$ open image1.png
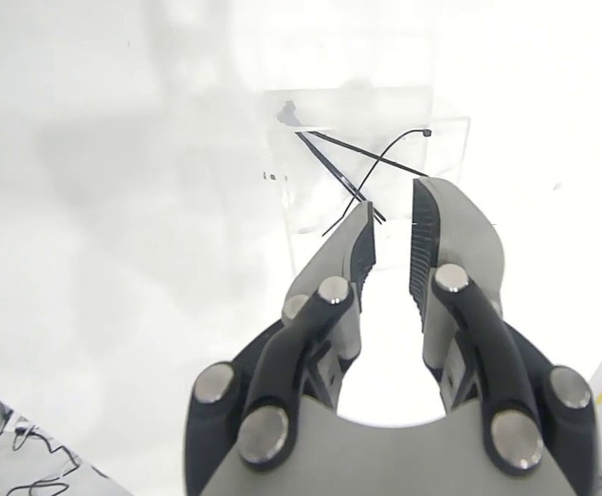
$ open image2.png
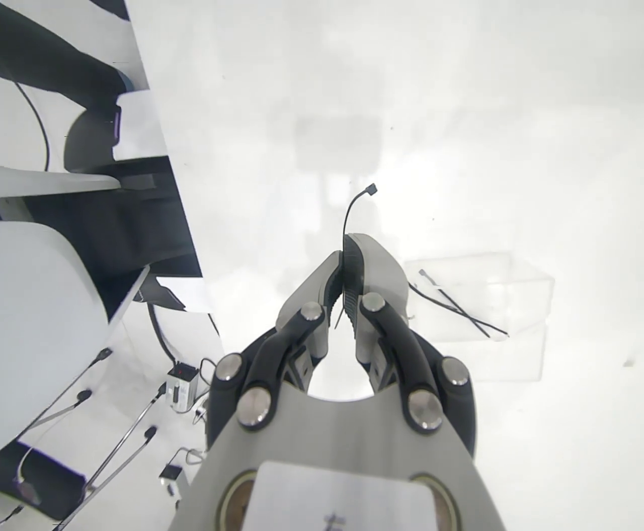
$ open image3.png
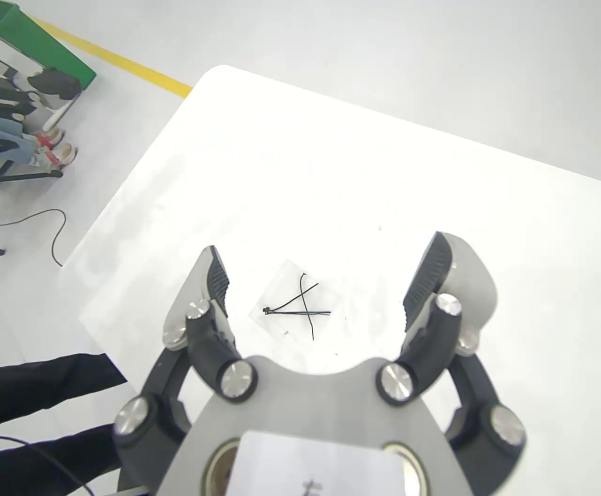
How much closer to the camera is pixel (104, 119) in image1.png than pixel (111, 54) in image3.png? 162.5 cm
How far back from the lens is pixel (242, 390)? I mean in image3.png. Approximately 5.3 cm
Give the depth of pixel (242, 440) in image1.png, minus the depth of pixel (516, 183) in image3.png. -21.8 cm
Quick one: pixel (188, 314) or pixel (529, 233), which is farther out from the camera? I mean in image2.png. Pixel (188, 314)
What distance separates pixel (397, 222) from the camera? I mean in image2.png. Approximately 19.1 cm
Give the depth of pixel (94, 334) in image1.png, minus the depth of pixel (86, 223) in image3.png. -108.9 cm
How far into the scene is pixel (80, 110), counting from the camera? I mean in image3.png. Approximately 168.5 cm
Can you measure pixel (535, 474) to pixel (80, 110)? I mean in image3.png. Approximately 288.3 cm
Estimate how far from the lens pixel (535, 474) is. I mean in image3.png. Approximately 21.1 cm
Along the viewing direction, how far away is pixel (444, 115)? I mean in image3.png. Approximately 78.6 cm
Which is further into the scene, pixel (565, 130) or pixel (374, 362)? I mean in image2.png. Pixel (565, 130)
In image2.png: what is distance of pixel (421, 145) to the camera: Approximately 17.0 cm
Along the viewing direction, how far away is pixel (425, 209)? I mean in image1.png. Approximately 10.6 cm
